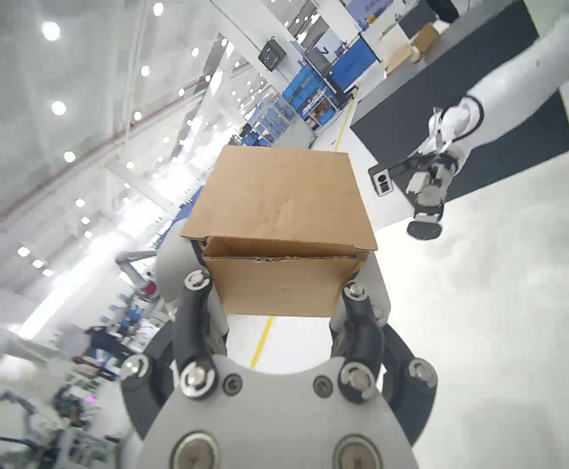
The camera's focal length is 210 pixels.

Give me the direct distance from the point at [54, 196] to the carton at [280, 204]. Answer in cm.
Close to 773.9 cm.
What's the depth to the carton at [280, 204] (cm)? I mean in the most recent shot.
Roughly 10.2 cm from the viewpoint.
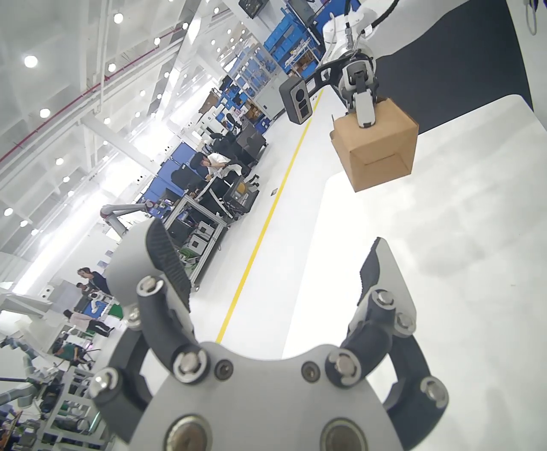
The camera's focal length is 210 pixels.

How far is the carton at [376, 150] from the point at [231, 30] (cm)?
Looks like 801.4 cm.
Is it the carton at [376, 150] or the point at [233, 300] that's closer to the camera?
Should be the carton at [376, 150].
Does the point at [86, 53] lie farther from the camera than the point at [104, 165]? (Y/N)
N
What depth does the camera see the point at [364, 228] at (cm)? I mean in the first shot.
9.6 cm from the camera.
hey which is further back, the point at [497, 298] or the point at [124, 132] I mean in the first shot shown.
The point at [124, 132] is the more distant one.
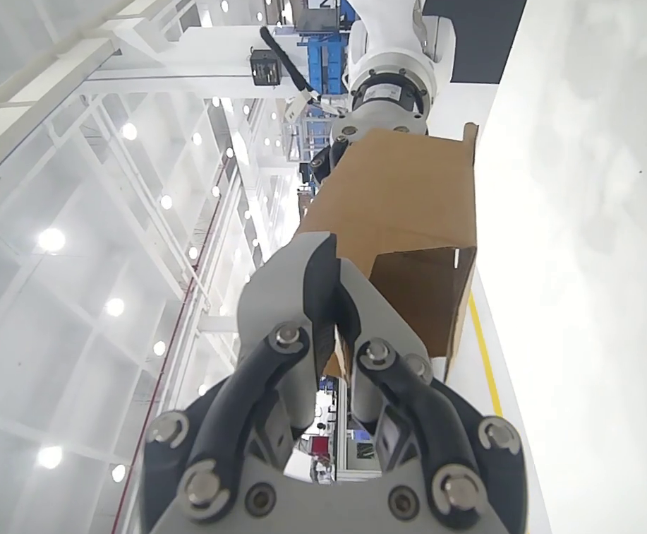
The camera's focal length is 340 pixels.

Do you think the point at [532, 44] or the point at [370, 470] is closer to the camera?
That would be the point at [532, 44].
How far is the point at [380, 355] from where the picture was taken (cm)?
8.6 cm from the camera.
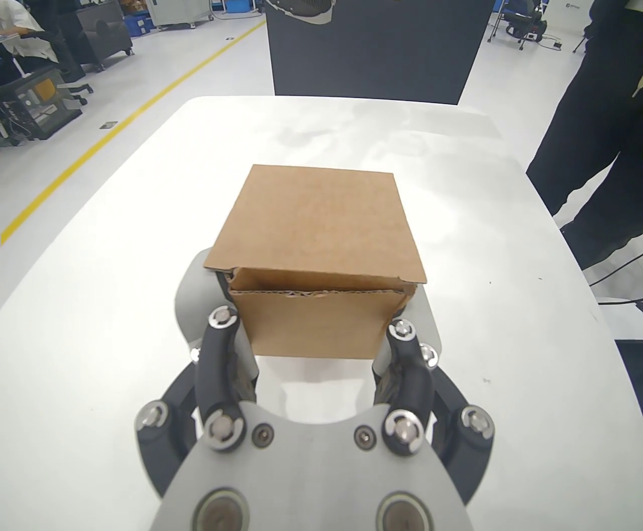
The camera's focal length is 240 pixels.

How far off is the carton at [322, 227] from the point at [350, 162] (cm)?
Around 27.7 cm, point to point.
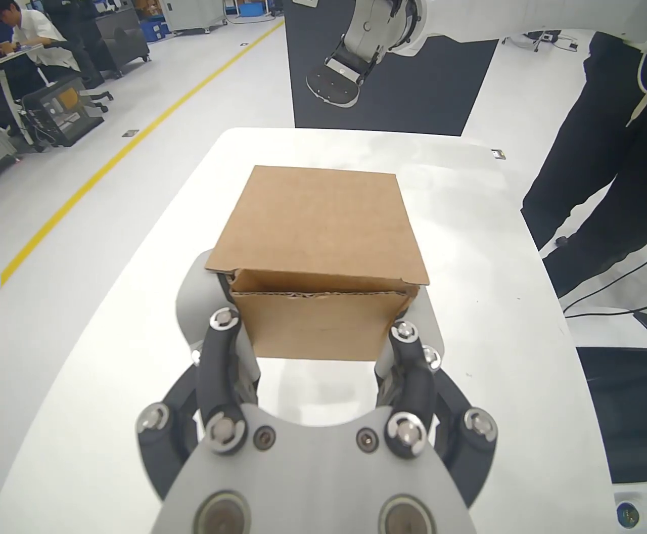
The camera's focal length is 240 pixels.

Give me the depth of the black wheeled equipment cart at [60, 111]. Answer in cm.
Its depth is about 182.2 cm.
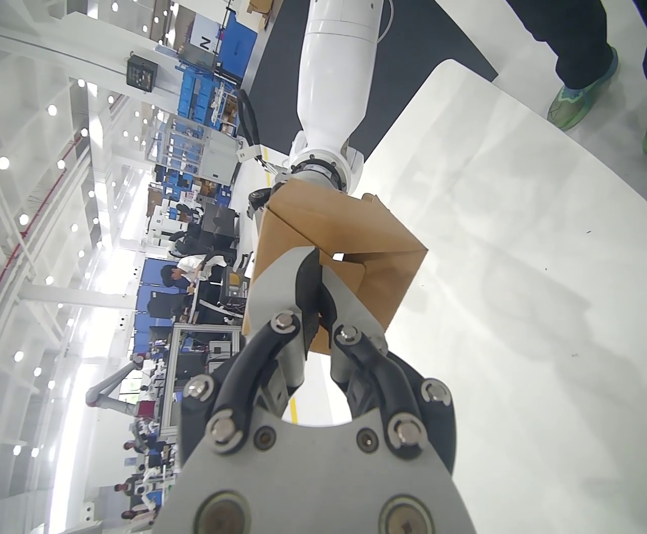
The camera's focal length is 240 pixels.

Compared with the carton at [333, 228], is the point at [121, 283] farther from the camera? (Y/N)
Y
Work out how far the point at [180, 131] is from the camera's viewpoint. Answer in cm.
It's roughly 497.4 cm from the lens.
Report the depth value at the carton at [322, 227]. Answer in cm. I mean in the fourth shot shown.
It's roughly 10.5 cm from the lens.
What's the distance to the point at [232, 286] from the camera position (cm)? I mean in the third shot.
The camera is 766.7 cm from the point at [232, 286].
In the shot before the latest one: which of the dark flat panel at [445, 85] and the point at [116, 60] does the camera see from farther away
The point at [116, 60], by depth.
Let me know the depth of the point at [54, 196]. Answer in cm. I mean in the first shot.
It's about 511.9 cm away.
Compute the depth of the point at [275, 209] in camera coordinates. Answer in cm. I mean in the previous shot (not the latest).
11.3 cm or so.
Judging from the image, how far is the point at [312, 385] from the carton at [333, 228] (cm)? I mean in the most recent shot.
Just about 186.6 cm.
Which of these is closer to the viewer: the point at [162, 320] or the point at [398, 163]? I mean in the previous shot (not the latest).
That's the point at [162, 320].
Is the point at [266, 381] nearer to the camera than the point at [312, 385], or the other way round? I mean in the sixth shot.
Looks like the point at [266, 381].
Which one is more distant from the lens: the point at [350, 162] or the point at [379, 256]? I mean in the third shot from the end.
That's the point at [350, 162].
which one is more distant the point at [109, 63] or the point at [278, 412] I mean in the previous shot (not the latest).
The point at [109, 63] is the more distant one.
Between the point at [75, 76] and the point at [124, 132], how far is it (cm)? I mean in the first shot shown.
209.2 cm
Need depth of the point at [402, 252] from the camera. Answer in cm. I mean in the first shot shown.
The depth is 62.6 cm.
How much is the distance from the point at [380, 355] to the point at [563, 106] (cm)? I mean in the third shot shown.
Somewhere around 45.9 cm.
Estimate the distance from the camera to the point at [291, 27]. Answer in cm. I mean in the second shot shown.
I'd estimate 473.1 cm.
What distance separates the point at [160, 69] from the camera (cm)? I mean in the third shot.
Roughly 488.3 cm.
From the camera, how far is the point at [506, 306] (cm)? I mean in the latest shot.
Roughly 29.1 cm from the viewpoint.
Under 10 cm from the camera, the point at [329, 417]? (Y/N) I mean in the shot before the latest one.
N
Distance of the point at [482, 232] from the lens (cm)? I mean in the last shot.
The camera is 32.7 cm from the point at [482, 232].
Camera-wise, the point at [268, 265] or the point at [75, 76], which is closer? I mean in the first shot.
It's the point at [268, 265].
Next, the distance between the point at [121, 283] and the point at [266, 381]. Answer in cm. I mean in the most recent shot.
It comes to 780.9 cm.
